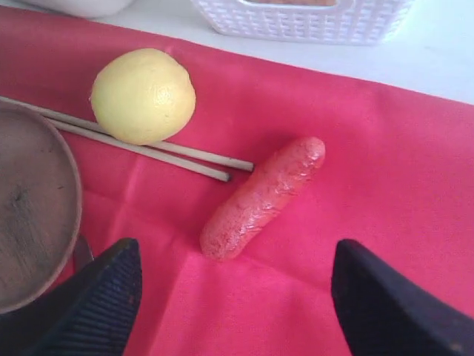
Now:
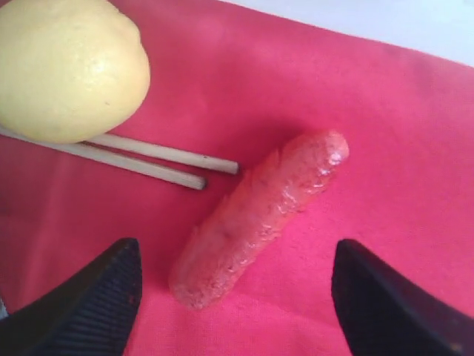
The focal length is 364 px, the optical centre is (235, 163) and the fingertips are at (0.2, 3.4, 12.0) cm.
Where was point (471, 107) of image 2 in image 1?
[423, 123]
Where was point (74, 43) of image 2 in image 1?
[150, 80]
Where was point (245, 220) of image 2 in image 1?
[251, 198]
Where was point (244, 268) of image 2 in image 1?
[251, 233]
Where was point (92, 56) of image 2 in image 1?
[159, 88]
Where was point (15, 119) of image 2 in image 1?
[113, 125]
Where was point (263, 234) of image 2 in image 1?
[264, 208]
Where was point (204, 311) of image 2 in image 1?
[223, 262]
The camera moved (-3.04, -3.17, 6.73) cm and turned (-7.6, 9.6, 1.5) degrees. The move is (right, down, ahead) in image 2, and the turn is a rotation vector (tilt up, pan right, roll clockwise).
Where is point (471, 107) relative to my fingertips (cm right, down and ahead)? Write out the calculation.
Same point in image 1: (423, 123)
Lens distortion: small
With the camera's turn undone = (423, 123) rotated by (7.6, -9.6, -1.5) degrees = (353, 74)
Shift in x = 353 - 471 = -118 px
Pixels from centre = 353 - 235 = 118 px
Depth = (focal length * move right - pixels from centre * move ahead) / shift = (364 * (-3.04) - 118 * 6.73) / (-118) = (-1106.56 - 794.14) / (-118) = -1900.7 / (-118) = 16.1 cm
Right of the camera = (x - centre x) * depth / focal length = (471 - 235) * 16.1 / 364 = 10.4 cm
Down from the camera = (y - centre y) * depth / focal length = (107 - 163) * 16.1 / 364 = -2.5 cm
From the fingertips = (right, down, depth) - fingertips = (10.4, -2.5, 16.1) - (0.2, 3.4, 12.0) = (10.2, -5.9, 4.1) cm
Would the fingertips close on that exact spot? no
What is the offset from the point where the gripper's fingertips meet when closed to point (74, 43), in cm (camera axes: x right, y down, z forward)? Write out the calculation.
Same point in image 1: (150, 80)
Lens distortion: small
With the camera's turn undone = (150, 80) rotated by (7.6, -9.6, -1.5) degrees = (74, 24)
Shift in y = 24 - 43 = -19 px
Pixels from centre = 24 - 163 = -139 px
Depth = (focal length * move down - pixels from centre * move ahead) / shift = (364 * (-3.17) - (-139) * 6.73) / (-19) = (-1153.88 - (-935.47)) / (-19) = -218.41 / (-19) = 11.5 cm
Right of the camera = (x - centre x) * depth / focal length = (74 - 235) * 11.5 / 364 = -5.1 cm
Down from the camera = (y - centre y) * depth / focal length = (43 - 163) * 11.5 / 364 = -3.8 cm
From the fingertips = (right, down, depth) - fingertips = (-5.1, -3.8, 11.5) - (0.2, 3.4, 12.0) = (-5.3, -7.2, -0.5) cm
Would the fingertips close on that exact spot? no
